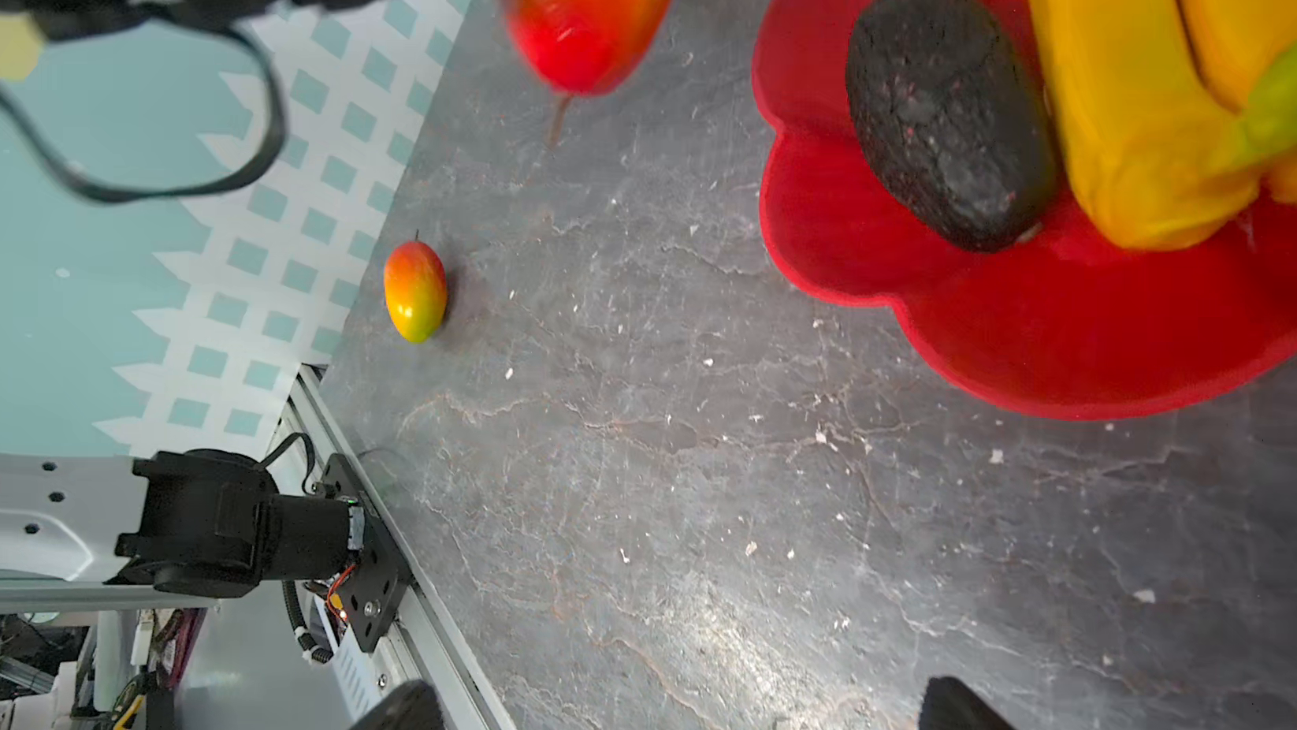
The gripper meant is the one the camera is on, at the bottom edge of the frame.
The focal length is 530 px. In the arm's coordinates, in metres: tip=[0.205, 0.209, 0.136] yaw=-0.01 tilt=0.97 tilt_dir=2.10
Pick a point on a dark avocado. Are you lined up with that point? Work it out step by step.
Dark avocado: pixel (948, 116)
Going straight down, the gripper lands at: (888, 660)
Offset right in the image ≈ 0.053 m
Offset up in the image ≈ 0.157 m
Image right, in the arm's axes = (cos(yaw), sin(yaw)) = (cos(-0.01), sin(-0.01)) = (1.000, -0.010)
Image up, in the arm's axes = (-sin(yaw), cos(yaw)) = (0.010, 1.000)
Move = offset right × image right + offset up × image up = 0.053 × (1.000, -0.010) + 0.157 × (0.010, 1.000) = (0.055, 0.156) m
New position = tip + move = (0.205, 0.209) + (0.055, 0.156) = (0.260, 0.365) m
Length of the move = √(0.055² + 0.156²) = 0.165 m
Lined up (within 0.02 m)? 0.165 ≥ 0.02, so no
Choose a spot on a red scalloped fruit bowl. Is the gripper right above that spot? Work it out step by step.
Red scalloped fruit bowl: pixel (1042, 348)
Going straight down, the gripper lands at: (888, 660)
Offset right in the image ≈ 0.064 m
Offset up in the image ≈ 0.084 m
Image right, in the arm's axes = (cos(yaw), sin(yaw)) = (cos(-0.01), sin(-0.01)) = (1.000, -0.010)
Image up, in the arm's axes = (-sin(yaw), cos(yaw)) = (0.010, 1.000)
Move = offset right × image right + offset up × image up = 0.064 × (1.000, -0.010) + 0.084 × (0.010, 1.000) = (0.065, 0.083) m
New position = tip + move = (0.205, 0.209) + (0.065, 0.083) = (0.270, 0.292) m
Length of the move = √(0.065² + 0.083²) = 0.105 m
Lined up (within 0.02 m)? 0.105 ≥ 0.02, so no
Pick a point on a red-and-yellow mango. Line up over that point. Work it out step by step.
Red-and-yellow mango: pixel (592, 21)
Going straight down, the gripper lands at: (888, 660)
Offset right in the image ≈ -0.012 m
Offset up in the image ≈ 0.150 m
Image right, in the arm's axes = (cos(yaw), sin(yaw)) = (cos(-0.01), sin(-0.01)) = (1.000, -0.010)
Image up, in the arm's axes = (-sin(yaw), cos(yaw)) = (0.010, 1.000)
Move = offset right × image right + offset up × image up = -0.012 × (1.000, -0.010) + 0.150 × (0.010, 1.000) = (-0.011, 0.150) m
New position = tip + move = (0.205, 0.209) + (-0.011, 0.150) = (0.194, 0.359) m
Length of the move = √((-0.011)² + 0.150²) = 0.150 m
Lined up to begin with (within 0.02 m)? 0.150 ≥ 0.02, so no
